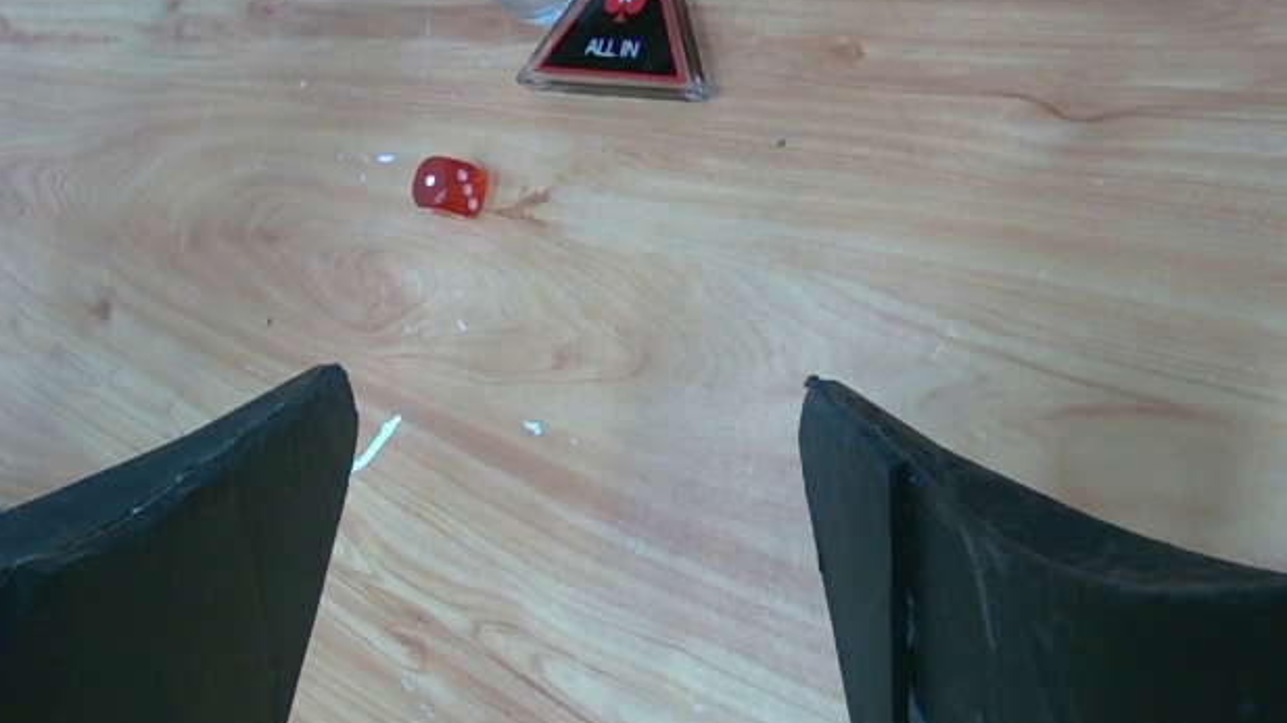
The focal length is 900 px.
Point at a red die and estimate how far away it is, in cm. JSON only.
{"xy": [450, 191], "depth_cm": 29.2}
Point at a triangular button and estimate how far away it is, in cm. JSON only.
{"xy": [615, 51], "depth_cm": 27.4}
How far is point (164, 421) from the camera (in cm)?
38.6
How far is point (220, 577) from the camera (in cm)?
9.9
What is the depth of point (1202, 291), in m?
0.183
